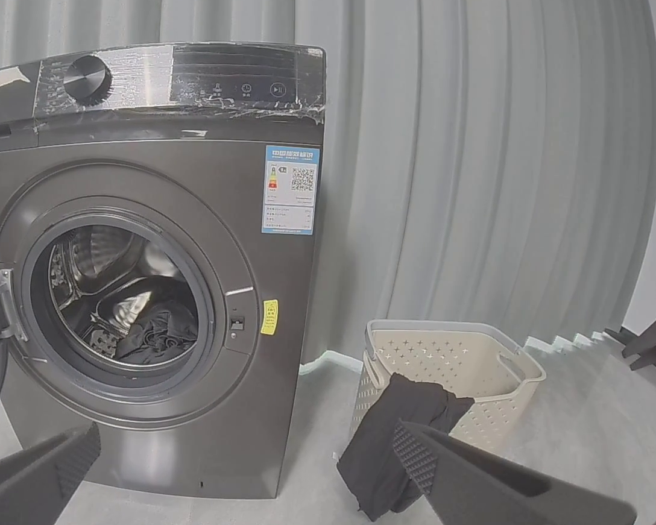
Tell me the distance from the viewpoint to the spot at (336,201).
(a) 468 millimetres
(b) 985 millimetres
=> b
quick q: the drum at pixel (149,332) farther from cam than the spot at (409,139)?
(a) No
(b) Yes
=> a
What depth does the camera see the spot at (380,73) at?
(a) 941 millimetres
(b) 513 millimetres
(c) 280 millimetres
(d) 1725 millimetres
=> a
